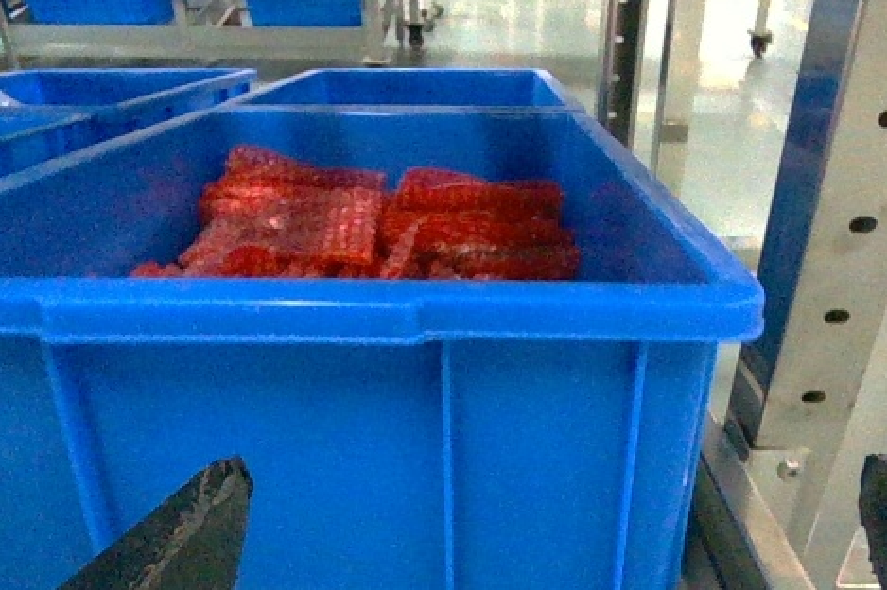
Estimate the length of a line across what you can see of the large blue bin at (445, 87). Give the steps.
Physical span ≈ 34.1 cm
Edge pixels: (271, 85), (566, 90)
Span in the image = √((566 − 271)² + (90 − 85)²) = 295 px
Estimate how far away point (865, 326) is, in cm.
37.4
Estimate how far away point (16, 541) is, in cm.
29.4
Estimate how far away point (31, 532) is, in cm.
29.2
